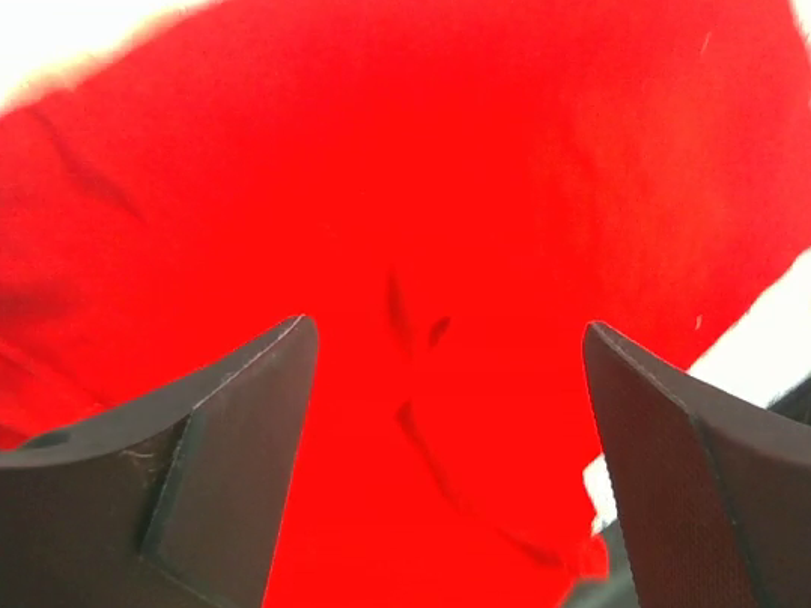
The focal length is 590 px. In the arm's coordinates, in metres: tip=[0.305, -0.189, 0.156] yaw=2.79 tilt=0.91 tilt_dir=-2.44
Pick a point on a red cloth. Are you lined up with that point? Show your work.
Red cloth: at (503, 121)
Spot straight below the gripper: (285, 271)
Offset right in the image: about 0.119 m
Offset up in the image: about 0.073 m
Image right, in the arm's axes = (cos(yaw), sin(yaw)) = (cos(2.79), sin(2.79)) = (-0.939, 0.344)
Image up, in the arm's axes = (-sin(yaw), cos(yaw)) = (-0.344, -0.939)
Move = offset right * image right + offset up * image up = 0.119 * (-0.939, 0.344) + 0.073 * (-0.344, -0.939) = (-0.137, -0.028) m
Target = tip + move = (0.305, -0.189) + (-0.137, -0.028) = (0.168, -0.217) m
Distance to move = sqrt((-0.137)^2 + (-0.028)^2) = 0.140 m
Lined up (within 0.02 m)? 0.140 >= 0.02, so no
